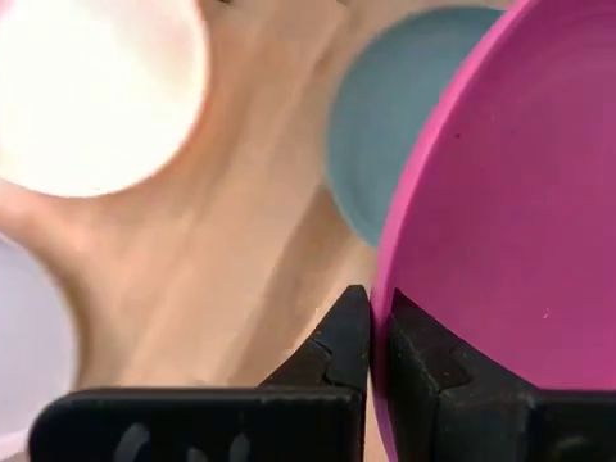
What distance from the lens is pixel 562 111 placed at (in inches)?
4.67

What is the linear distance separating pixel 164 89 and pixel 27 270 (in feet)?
0.558

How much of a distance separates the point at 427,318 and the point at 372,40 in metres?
0.244

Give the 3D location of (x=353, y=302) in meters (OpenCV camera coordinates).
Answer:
(0.010, 0.016, 0.093)

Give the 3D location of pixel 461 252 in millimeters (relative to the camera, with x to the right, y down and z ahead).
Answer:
(44, 6, 116)

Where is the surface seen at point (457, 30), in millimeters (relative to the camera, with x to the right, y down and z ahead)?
(104, -140, 282)

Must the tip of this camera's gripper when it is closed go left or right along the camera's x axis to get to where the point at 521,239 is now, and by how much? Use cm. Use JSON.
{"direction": "right", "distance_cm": 4.9}

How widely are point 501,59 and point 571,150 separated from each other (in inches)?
1.91

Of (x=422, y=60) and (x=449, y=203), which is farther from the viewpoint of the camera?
(x=422, y=60)

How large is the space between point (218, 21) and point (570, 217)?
0.872 feet

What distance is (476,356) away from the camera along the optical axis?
0.067 m

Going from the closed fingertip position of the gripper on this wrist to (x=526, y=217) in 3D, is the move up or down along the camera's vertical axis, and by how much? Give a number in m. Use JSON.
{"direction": "up", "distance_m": 0.024}

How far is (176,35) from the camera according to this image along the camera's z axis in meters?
0.299

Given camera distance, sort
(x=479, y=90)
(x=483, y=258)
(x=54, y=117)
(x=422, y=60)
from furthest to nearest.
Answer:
(x=54, y=117)
(x=422, y=60)
(x=483, y=258)
(x=479, y=90)

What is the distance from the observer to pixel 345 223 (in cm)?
30.8

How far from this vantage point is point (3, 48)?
0.307 metres

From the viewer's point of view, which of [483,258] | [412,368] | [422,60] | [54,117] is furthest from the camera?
[54,117]

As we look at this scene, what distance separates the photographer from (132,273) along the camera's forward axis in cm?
32.1

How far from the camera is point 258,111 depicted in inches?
11.94

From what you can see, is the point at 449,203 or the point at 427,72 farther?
the point at 427,72

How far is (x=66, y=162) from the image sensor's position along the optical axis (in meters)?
0.312

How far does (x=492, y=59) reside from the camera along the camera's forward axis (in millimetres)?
94

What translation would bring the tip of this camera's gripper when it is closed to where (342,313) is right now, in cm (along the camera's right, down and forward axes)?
(-1.1, -0.3, -2.1)

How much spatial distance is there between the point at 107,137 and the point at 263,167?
0.114 m

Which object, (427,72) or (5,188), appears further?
(5,188)

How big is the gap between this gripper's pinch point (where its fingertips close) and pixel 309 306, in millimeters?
212

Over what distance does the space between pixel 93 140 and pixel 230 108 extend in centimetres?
10.2
